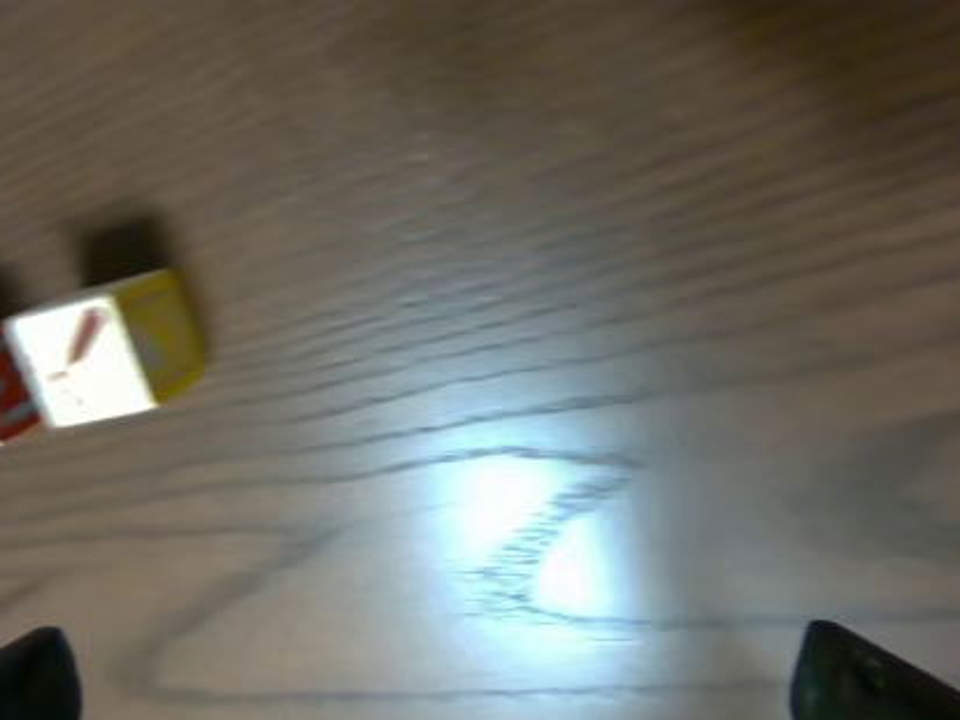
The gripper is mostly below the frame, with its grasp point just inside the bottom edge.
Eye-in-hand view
tcp to the small whitish printed cube at pixel (110, 351) along the approach axis, how far
Use cm.
=> 9.7 cm.
Sideways move to line up with the small whitish printed cube at pixel (110, 351), please. Use cm.
=> 7.4 cm to the left.
up or down in the cam view to aim at the small whitish printed cube at pixel (110, 351)
=> Up.
